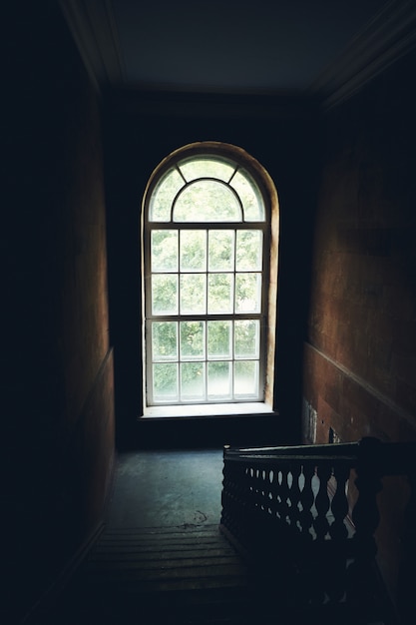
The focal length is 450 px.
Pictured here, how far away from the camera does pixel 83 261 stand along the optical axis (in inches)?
127

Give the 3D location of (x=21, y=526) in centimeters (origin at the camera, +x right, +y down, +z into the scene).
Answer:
(-73, 83, 174)

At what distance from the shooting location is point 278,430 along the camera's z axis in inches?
208

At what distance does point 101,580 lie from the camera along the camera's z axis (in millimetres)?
2350

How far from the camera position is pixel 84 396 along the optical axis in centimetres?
310

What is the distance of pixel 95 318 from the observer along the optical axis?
3756mm

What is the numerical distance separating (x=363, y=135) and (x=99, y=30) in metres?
2.18

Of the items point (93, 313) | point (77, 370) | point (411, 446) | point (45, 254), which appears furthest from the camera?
point (93, 313)

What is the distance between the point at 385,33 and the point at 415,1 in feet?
1.26

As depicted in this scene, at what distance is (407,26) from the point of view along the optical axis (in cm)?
289

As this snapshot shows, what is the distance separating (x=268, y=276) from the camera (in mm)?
5250

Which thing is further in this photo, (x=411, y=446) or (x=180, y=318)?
(x=180, y=318)

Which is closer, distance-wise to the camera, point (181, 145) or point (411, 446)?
point (411, 446)

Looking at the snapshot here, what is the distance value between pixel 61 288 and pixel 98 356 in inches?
58.2

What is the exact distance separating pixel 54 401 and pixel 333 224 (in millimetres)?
3191

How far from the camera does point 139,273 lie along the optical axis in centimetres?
490

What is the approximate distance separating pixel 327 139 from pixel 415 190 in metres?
1.90

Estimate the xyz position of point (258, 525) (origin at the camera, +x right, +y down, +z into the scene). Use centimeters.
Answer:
(29, 123, 258)

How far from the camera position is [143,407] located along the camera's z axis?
5121 mm

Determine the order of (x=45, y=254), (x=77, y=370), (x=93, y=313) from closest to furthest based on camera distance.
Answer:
1. (x=45, y=254)
2. (x=77, y=370)
3. (x=93, y=313)

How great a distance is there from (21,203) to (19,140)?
245 mm

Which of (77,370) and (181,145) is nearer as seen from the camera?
(77,370)

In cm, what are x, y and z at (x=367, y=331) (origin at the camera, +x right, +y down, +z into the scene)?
(128, 16, 358)
